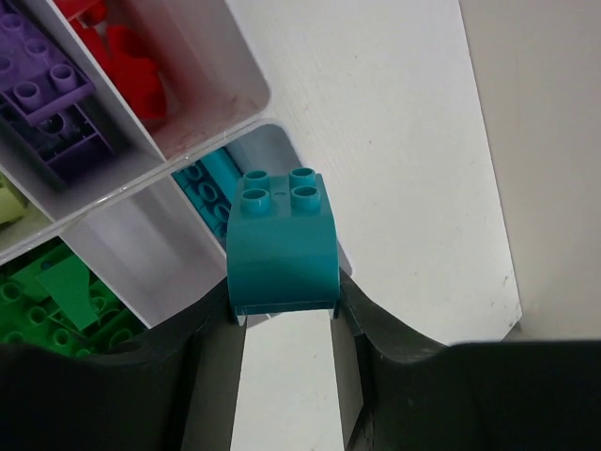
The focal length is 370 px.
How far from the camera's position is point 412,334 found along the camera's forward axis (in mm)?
81

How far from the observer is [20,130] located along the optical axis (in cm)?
17.4

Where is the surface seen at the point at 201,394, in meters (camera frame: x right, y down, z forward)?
(-0.020, 0.033, 0.073)

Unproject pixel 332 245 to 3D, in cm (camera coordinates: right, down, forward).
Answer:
(0.9, 0.5, 10.9)

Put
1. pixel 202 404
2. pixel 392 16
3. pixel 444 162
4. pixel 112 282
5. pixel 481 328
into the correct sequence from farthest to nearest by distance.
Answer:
pixel 481 328 > pixel 444 162 > pixel 392 16 > pixel 112 282 > pixel 202 404

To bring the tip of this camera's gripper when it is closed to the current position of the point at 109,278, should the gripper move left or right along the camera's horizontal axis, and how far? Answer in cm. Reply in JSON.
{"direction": "left", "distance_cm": 8.8}

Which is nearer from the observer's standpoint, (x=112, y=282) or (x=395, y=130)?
(x=112, y=282)

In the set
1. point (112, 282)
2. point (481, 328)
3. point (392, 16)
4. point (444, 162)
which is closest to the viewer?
point (112, 282)

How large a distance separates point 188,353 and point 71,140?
166mm

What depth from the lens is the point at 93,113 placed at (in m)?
0.191

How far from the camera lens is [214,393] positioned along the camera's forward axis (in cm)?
8.5

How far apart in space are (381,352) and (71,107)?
191 mm

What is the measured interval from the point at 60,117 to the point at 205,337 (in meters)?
0.159

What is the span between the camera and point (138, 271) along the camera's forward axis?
0.866 feet

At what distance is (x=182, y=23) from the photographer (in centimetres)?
16.2

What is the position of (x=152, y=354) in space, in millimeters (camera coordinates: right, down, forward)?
(-27, 23, 67)

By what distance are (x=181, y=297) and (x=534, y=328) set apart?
24.10 inches

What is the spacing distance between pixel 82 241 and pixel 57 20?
90 mm

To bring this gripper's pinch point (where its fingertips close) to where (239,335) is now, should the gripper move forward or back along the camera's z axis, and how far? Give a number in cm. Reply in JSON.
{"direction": "back", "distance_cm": 2.5}

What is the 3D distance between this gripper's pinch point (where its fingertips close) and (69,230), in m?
0.100

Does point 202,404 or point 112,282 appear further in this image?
point 112,282

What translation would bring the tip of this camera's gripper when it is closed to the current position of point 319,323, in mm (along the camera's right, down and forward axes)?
(23, 77, 226)

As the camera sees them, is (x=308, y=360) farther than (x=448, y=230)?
No

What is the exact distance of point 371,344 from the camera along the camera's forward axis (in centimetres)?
7.3

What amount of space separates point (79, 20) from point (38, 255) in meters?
0.123

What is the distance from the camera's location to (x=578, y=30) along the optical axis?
306mm

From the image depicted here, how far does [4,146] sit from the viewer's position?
159mm
